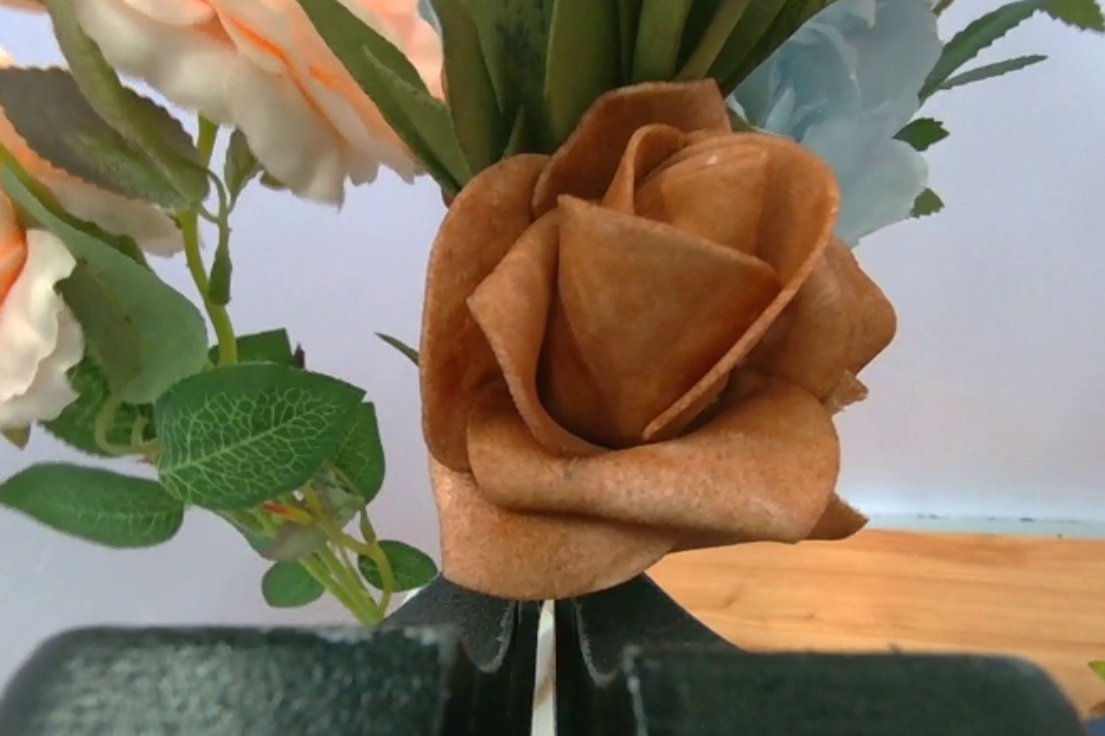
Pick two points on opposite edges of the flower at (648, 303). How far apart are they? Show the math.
Physical size ≈ 4.9 cm
Endpoints: (618, 91), (683, 548)
Apparent size = √((683 - 618)² + (548 - 91)²) = 462 px
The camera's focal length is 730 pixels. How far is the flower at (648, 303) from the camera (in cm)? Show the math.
Depth = focal length × physical size / apparent size = 730 × 4.9 / 462 = 7.7 cm
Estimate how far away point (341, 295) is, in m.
0.445
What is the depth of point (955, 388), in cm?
51.2
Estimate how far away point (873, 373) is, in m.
0.530
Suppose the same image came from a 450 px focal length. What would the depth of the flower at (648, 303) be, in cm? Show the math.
Depth = focal length × physical size / apparent size = 450 × 4.9 / 462 = 4.8 cm
